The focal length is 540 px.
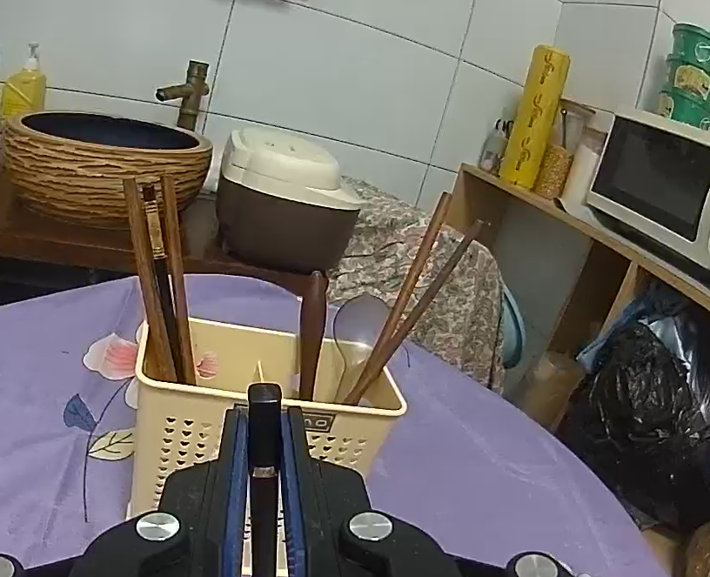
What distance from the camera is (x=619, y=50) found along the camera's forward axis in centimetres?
115.0

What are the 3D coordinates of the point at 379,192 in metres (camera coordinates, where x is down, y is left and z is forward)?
(-0.212, -0.058, 1.179)

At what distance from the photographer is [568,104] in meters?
1.21

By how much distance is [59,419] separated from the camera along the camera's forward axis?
0.38 metres

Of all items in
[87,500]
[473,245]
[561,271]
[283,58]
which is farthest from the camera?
[561,271]

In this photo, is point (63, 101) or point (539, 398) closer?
point (63, 101)

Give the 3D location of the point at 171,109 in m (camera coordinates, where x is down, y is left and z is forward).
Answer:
(-0.410, 0.405, 1.112)

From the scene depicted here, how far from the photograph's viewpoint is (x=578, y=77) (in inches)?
50.74

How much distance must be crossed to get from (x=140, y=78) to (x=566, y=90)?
3.603ft

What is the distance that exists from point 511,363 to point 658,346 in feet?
1.79

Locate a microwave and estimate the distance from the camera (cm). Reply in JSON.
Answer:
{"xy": [690, 192], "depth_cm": 87.9}

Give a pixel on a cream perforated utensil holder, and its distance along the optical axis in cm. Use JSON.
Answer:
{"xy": [184, 432], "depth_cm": 25.3}

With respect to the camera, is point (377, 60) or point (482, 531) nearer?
point (482, 531)

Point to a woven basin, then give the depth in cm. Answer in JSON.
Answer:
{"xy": [107, 157], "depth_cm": 71.2}

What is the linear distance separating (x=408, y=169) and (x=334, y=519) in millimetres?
1361

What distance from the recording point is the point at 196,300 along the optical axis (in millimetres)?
627

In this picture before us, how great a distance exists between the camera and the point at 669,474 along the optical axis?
0.74 meters

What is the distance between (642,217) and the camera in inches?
38.93

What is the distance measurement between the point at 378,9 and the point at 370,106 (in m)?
0.25

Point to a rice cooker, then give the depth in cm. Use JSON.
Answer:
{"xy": [285, 201], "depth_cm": 77.9}

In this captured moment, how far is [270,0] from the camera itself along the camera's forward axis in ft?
3.55
